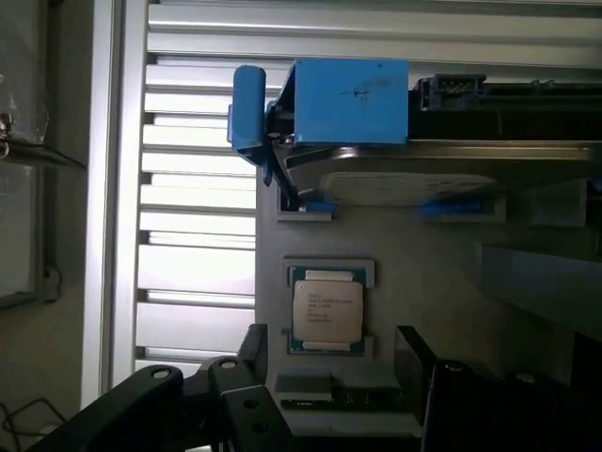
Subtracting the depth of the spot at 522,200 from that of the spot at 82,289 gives 86.2 centimeters.
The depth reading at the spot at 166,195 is 24.9 centimeters.
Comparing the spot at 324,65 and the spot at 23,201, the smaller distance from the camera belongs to the spot at 324,65.
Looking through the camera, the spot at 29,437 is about 111.5 centimeters away.
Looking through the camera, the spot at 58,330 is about 109.9 centimeters away.
